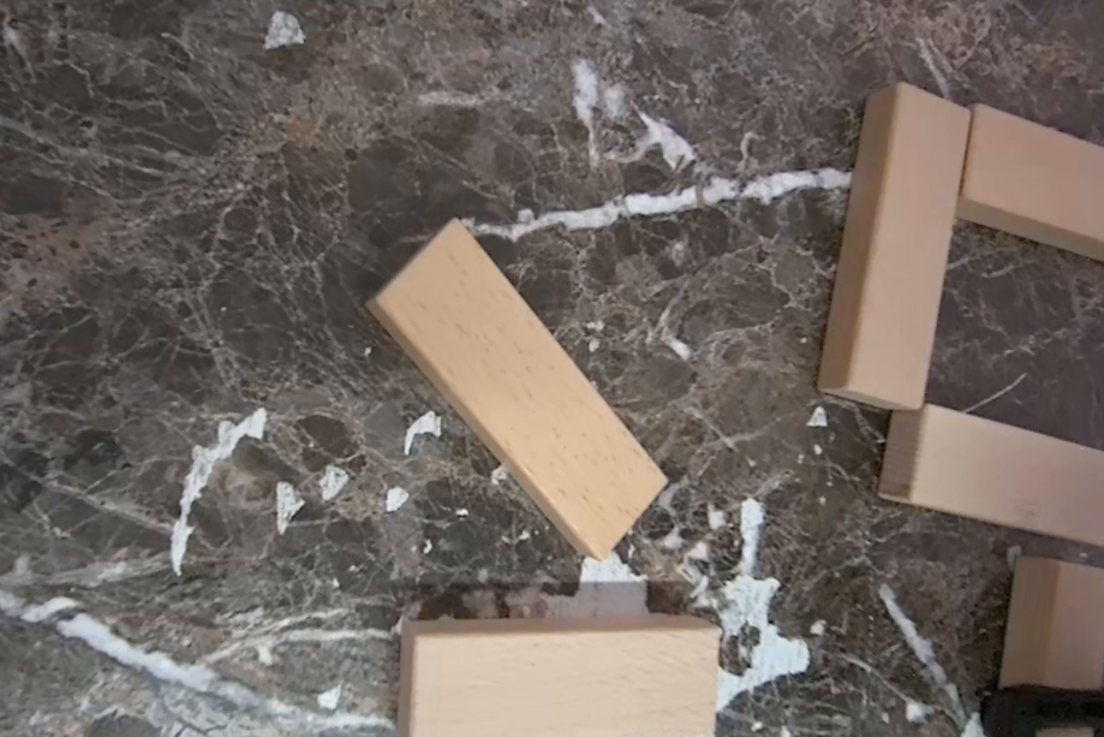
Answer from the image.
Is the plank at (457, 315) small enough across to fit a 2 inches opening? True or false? true
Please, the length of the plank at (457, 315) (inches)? 3.5
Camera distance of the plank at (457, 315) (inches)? 8.1
